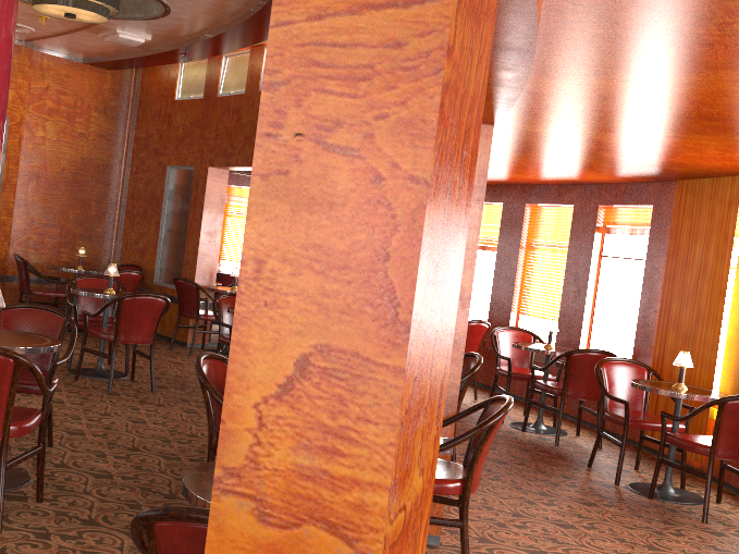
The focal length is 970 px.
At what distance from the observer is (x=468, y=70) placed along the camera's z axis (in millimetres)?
1476

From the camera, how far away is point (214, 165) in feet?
34.9

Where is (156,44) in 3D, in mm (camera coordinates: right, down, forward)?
(-2224, -2428, 9970)

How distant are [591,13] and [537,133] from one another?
9.98ft

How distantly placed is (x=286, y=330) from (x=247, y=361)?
3.0 inches

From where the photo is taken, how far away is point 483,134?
4.65m

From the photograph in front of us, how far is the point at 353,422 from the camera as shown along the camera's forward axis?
4.43ft

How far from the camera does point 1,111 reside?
229 inches

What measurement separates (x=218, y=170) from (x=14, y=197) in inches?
95.1

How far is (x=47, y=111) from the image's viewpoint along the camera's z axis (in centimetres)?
1124

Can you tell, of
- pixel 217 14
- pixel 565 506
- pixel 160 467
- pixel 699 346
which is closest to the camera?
pixel 160 467

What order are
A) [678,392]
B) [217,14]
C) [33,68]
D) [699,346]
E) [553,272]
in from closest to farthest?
1. [678,392]
2. [699,346]
3. [217,14]
4. [553,272]
5. [33,68]

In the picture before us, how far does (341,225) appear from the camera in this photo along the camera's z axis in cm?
136

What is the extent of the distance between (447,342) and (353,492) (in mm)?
356

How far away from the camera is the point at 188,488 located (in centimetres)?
252

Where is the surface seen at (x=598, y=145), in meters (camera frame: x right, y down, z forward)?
(1.50, -0.87, 6.42)

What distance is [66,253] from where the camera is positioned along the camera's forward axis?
11694 millimetres

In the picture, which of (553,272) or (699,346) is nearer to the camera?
(699,346)

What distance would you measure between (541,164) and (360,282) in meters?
6.96

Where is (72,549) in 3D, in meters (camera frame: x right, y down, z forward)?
(-1.24, 1.13, 3.97)

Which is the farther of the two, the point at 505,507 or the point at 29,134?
the point at 29,134

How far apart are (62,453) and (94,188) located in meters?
6.96

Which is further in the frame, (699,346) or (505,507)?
(699,346)
